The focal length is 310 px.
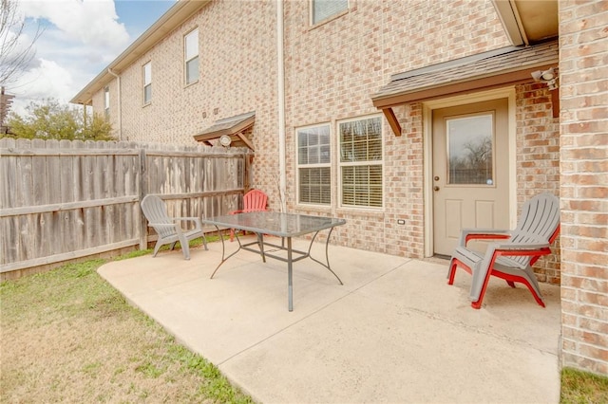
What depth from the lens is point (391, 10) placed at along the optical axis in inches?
194

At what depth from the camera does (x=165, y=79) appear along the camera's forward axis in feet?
35.6

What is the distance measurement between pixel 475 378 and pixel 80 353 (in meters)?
2.88

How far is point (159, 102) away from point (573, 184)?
12.2 meters

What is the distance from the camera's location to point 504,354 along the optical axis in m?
2.25

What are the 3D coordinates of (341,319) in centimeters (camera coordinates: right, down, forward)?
(35, 109, 285)

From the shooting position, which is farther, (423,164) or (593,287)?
(423,164)

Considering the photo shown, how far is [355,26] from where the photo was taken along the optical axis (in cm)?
544

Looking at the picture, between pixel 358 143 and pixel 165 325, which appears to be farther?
pixel 358 143

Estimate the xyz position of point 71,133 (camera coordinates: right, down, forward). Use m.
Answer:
(-9.52, -2.82, 12.56)

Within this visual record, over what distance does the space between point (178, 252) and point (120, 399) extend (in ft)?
12.7

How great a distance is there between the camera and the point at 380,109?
4578 millimetres

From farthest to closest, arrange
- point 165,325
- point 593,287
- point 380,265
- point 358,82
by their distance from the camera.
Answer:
point 358,82, point 380,265, point 165,325, point 593,287

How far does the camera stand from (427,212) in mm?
4805

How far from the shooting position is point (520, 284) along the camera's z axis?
370 centimetres

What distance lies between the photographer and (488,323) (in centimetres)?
272

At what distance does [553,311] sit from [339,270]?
2.35 metres

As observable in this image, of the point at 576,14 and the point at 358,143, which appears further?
the point at 358,143

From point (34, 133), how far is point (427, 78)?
48.4 ft

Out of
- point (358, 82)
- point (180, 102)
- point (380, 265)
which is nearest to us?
point (380, 265)

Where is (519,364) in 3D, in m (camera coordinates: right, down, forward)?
(1.49, 1.13, 2.12)

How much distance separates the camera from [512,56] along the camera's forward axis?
3.60 metres

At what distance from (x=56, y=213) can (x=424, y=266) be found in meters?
5.58
